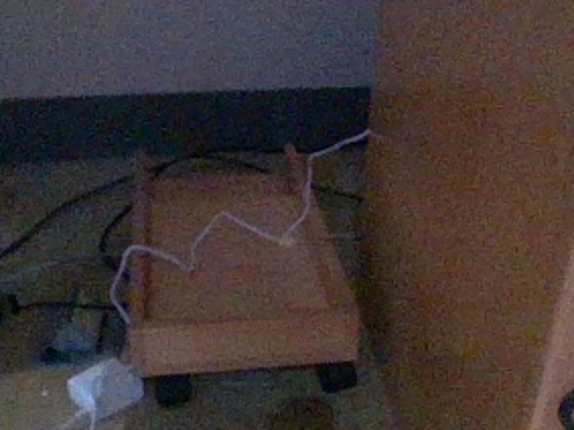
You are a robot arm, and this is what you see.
What is the depth value of the white plug at pixel (100, 390)?
Options: 221 mm | 449 mm | 911 mm
-> 911 mm
What is the depth value of the spot at pixel (526, 195)?
Options: 478 mm | 803 mm
-> 478 mm
What is the depth value of the spot at pixel (33, 376)?
Options: 983 mm | 551 mm
-> 983 mm
What is the depth value of the spot at pixel (572, 17)?
Options: 1030 mm | 655 mm | 416 mm | 1621 mm
-> 416 mm
What is the depth value of the spot at pixel (17, 315)?
Options: 1096 mm | 2002 mm
-> 1096 mm
What is the depth value of the spot at pixel (63, 414)?
Options: 1887 mm | 909 mm | 438 mm | 211 mm
-> 909 mm
